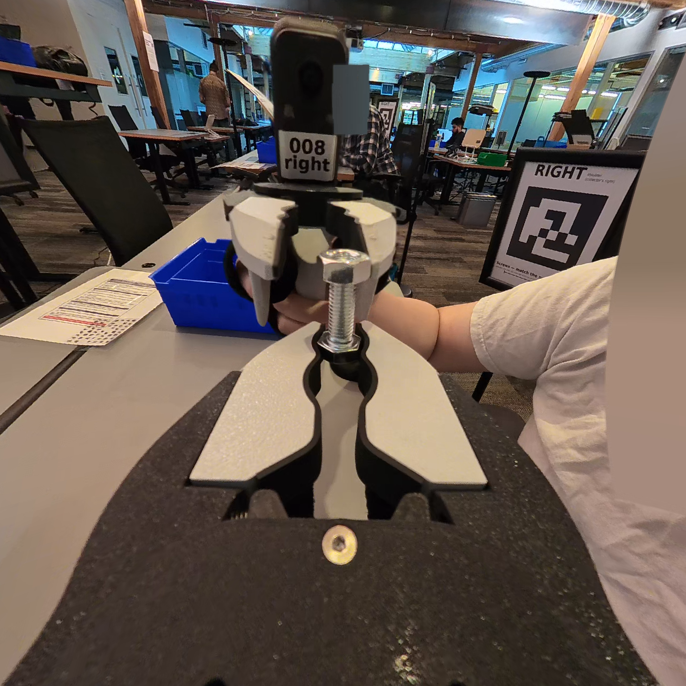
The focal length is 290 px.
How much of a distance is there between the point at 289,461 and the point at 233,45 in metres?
7.12

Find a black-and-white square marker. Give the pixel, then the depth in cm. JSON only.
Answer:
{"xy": [556, 219], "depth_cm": 60.4}

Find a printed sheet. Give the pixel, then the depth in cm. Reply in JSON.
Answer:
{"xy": [89, 308], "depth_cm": 55.9}

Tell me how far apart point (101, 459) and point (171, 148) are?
18.145ft

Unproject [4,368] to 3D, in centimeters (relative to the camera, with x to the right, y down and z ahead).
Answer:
(-49.4, 3.8, 41.9)

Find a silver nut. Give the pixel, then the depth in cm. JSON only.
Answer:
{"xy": [338, 342], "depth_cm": 11.2}

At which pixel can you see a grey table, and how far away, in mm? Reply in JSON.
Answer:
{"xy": [111, 401], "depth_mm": 390}

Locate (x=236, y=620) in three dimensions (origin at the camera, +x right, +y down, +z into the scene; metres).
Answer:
(-0.015, 0.040, 0.041)

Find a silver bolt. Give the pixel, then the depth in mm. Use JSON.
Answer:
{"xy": [343, 293], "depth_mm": 100}

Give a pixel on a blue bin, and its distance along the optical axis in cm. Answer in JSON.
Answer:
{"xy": [200, 286], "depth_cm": 47.2}

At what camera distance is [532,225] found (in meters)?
0.65

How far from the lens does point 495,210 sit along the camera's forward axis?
185.83 inches

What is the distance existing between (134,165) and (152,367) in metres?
1.21

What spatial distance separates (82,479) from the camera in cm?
30.6

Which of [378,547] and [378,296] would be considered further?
[378,296]

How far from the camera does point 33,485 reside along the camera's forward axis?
0.976 feet

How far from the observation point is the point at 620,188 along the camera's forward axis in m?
0.51

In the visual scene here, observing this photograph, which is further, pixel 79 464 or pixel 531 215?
pixel 531 215

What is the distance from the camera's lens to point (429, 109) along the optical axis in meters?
1.59

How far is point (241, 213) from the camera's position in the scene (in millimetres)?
123

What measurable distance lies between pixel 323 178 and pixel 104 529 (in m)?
0.23

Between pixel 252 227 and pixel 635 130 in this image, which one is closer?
pixel 252 227

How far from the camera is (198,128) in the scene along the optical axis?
15.818 feet
